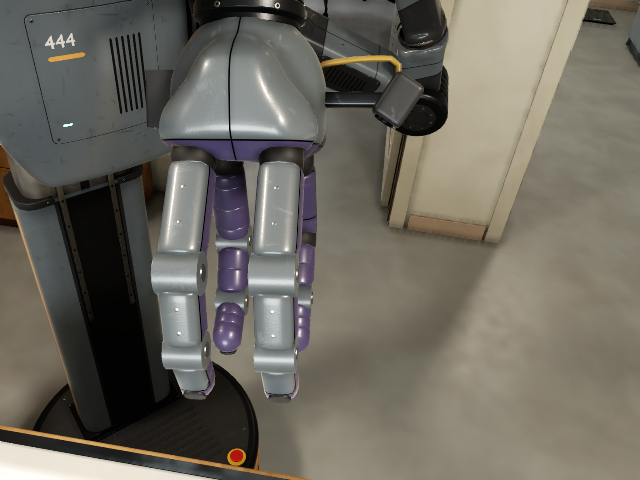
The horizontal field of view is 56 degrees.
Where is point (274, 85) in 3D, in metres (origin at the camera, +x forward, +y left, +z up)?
(0.281, 0.021, 0.072)

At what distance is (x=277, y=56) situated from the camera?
0.973ft

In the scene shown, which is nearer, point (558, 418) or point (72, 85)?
point (72, 85)

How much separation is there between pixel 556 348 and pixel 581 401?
233 millimetres

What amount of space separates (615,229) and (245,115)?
2.963 meters

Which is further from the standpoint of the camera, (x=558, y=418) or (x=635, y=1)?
(x=635, y=1)

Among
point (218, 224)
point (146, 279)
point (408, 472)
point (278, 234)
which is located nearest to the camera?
point (278, 234)

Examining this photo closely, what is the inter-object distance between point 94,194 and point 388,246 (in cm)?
167.1

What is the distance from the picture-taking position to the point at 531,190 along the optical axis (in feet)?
10.022

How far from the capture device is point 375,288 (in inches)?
95.74

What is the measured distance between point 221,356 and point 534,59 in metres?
1.539

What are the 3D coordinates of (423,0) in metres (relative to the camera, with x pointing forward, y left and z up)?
(0.847, -0.146, 0.337)

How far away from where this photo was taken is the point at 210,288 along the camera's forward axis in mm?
2354

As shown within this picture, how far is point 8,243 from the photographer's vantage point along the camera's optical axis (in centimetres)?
244.7

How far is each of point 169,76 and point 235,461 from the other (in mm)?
1385

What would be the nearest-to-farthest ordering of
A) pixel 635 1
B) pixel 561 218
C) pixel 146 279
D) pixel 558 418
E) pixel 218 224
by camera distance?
1. pixel 218 224
2. pixel 146 279
3. pixel 558 418
4. pixel 561 218
5. pixel 635 1

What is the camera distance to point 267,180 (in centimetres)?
28.3

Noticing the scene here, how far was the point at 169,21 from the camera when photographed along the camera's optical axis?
2.711ft

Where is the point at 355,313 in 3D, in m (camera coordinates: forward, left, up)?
(2.320, -0.137, -0.283)

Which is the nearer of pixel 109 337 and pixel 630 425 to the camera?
pixel 109 337

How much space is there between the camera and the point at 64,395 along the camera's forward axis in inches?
64.95

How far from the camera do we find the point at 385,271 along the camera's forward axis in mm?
2512

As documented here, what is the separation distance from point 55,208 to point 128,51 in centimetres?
42.0
